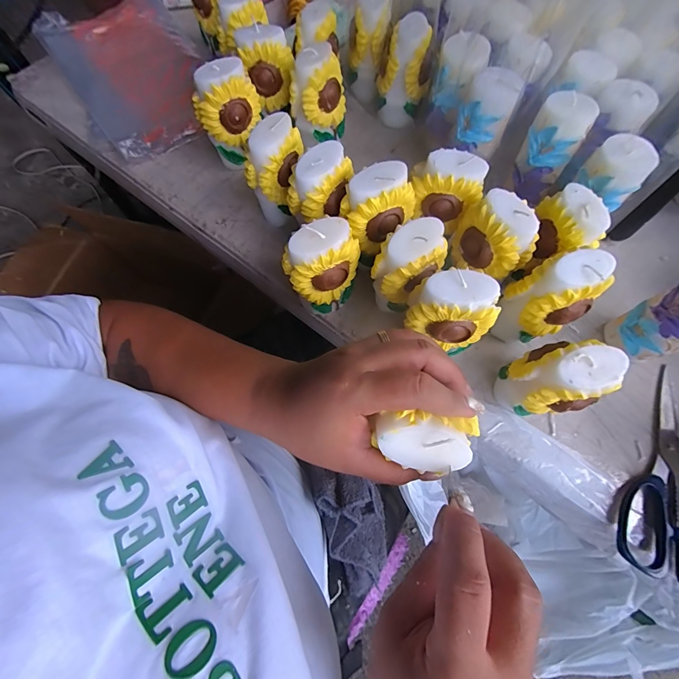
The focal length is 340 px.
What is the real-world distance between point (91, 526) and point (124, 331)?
15.9 centimetres

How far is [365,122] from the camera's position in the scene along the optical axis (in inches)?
18.47

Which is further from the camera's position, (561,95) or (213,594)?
(561,95)

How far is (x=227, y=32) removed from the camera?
41.3cm

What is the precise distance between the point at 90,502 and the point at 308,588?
133 mm

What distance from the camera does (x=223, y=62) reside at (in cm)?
35.2

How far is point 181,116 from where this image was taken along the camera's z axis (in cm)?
44.0

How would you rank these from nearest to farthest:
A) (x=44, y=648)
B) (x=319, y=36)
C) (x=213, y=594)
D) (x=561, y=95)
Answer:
(x=44, y=648) → (x=213, y=594) → (x=561, y=95) → (x=319, y=36)

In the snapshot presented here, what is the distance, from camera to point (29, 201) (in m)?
1.461

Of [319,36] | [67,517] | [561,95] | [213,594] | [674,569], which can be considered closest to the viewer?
[67,517]

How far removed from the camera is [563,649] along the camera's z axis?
0.339 metres

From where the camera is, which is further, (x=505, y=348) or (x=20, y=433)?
(x=505, y=348)

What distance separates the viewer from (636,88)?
1.051ft

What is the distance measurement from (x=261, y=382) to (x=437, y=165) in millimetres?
240

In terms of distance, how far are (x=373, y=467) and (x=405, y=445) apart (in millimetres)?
27

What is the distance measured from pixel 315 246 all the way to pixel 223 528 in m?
0.208

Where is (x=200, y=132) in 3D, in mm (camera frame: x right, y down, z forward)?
(-178, -266, 441)

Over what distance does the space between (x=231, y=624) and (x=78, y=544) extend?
0.083 meters

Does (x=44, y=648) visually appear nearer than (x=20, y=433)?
Yes

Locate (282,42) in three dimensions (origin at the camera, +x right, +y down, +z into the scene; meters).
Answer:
(-0.063, -0.329, 0.380)

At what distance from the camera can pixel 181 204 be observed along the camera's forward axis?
0.414 meters

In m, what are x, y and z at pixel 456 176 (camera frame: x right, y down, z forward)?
(0.102, -0.142, 0.299)

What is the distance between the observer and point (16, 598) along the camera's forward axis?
5.13 inches
